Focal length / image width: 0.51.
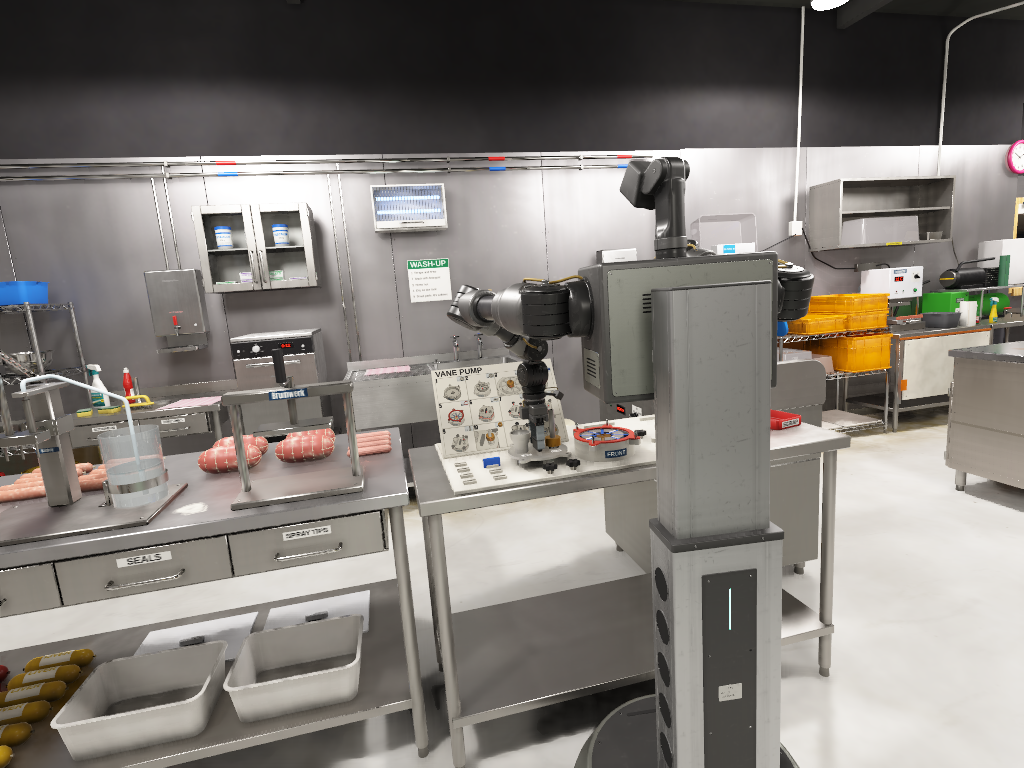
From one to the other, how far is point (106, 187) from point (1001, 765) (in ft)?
16.068

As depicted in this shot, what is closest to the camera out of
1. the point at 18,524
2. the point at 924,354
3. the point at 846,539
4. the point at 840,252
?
the point at 18,524

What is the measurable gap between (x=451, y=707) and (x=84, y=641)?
1.510m

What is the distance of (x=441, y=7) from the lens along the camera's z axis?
368.9 centimetres

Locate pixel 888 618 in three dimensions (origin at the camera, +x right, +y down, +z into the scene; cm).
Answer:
(147.9, 92.1, 210.9)

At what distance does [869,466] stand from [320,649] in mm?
3690

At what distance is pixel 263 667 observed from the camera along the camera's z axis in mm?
1761

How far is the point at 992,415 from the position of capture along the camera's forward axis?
298.3cm

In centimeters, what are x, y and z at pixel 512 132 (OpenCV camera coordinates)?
(0.4, -183.7, 392.2)

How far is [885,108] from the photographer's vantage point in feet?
15.191

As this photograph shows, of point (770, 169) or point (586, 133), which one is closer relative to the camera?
point (586, 133)

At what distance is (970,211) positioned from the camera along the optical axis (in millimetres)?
4999

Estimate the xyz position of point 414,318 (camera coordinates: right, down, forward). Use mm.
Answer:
(-717, -481, 3945)

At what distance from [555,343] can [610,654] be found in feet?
9.101

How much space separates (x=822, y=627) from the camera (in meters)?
1.778

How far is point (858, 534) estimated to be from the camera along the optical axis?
2791 mm

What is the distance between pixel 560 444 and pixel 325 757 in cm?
120.6

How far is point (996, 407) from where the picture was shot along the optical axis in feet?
9.707

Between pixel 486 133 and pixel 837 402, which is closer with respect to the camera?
pixel 486 133

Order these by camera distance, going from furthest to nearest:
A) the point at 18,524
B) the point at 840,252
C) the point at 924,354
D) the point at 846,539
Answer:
the point at 840,252
the point at 924,354
the point at 846,539
the point at 18,524

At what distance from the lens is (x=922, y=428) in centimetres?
450.2

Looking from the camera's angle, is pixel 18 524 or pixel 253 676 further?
pixel 253 676

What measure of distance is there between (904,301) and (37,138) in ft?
20.987
